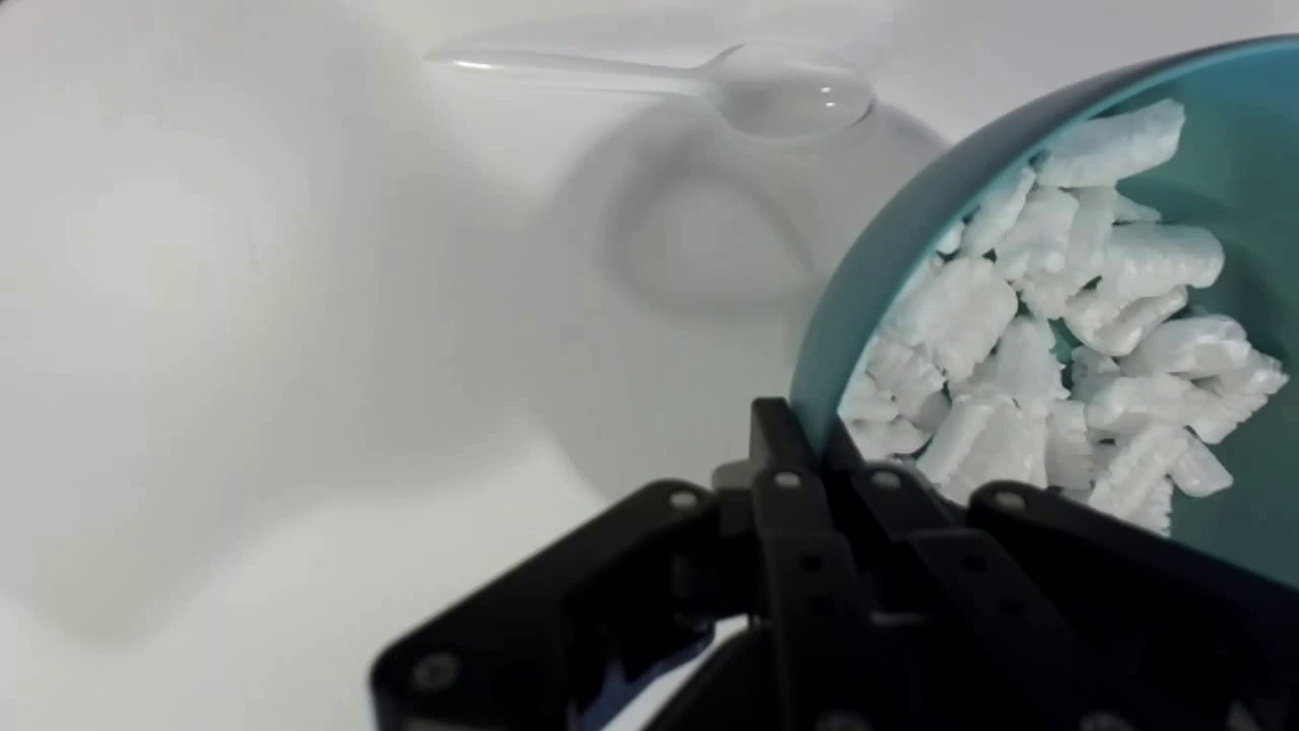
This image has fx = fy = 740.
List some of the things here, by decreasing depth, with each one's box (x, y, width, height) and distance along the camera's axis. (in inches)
clear plastic spoon: [428, 44, 447, 95], 9.9 in
white foam packing peanut: [1044, 400, 50, 93], 8.3 in
white foam packing peanut: [1064, 286, 123, 70], 8.2 in
white foam packing peanut: [1086, 374, 123, 61], 8.1 in
white foam packing peanut: [1088, 421, 100, 97], 8.1 in
white foam packing peanut: [1169, 437, 64, 60], 8.1 in
white foam packing peanut: [916, 397, 130, 108], 8.1 in
white foam packing peanut: [1190, 350, 99, 94], 8.0 in
white foam packing peanut: [977, 317, 92, 93], 8.0 in
white foam packing peanut: [848, 417, 81, 43], 7.9 in
white foam packing peanut: [1017, 187, 101, 132], 7.9 in
white foam packing peanut: [1097, 223, 127, 78], 7.8 in
white foam packing peanut: [1114, 194, 48, 29], 7.8 in
white foam packing peanut: [1120, 315, 132, 64], 7.8 in
white foam packing peanut: [886, 258, 132, 123], 7.8 in
white foam packing peanut: [865, 334, 80, 79], 7.8 in
white foam packing peanut: [994, 188, 85, 93], 7.6 in
white foam packing peanut: [1037, 99, 148, 89], 7.1 in

